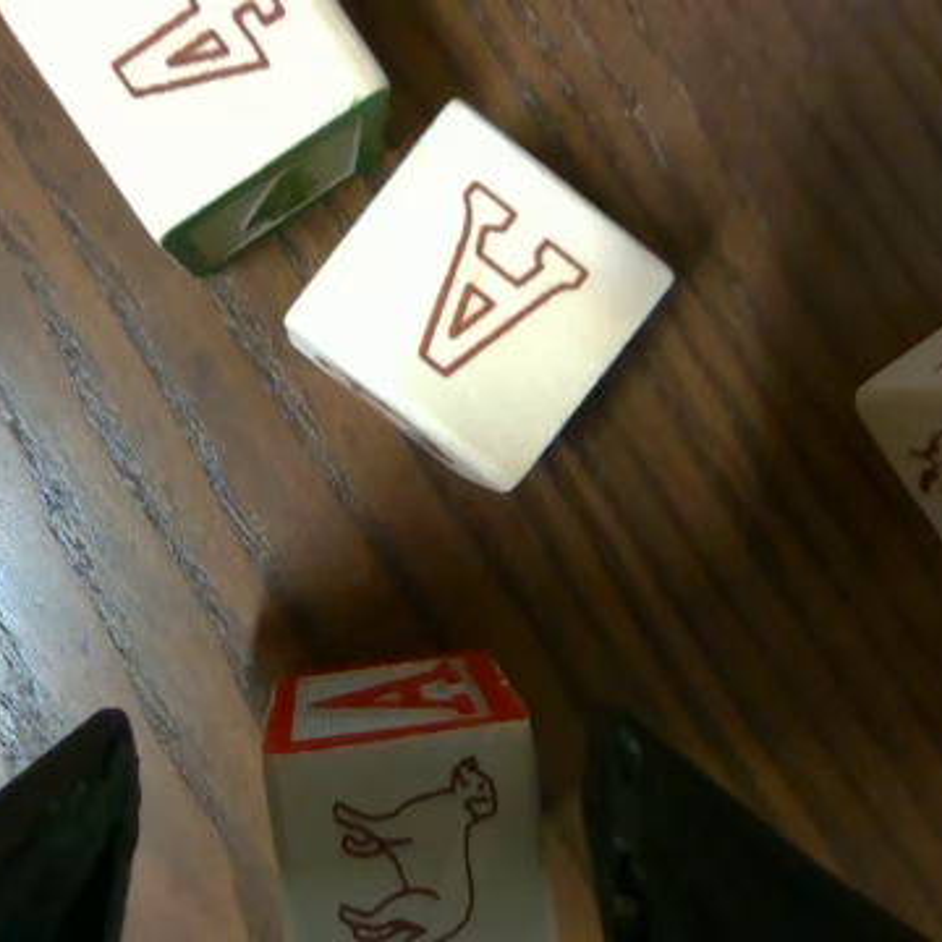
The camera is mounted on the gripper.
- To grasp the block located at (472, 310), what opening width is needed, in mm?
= 29
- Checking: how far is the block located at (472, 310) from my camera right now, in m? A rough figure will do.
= 0.09
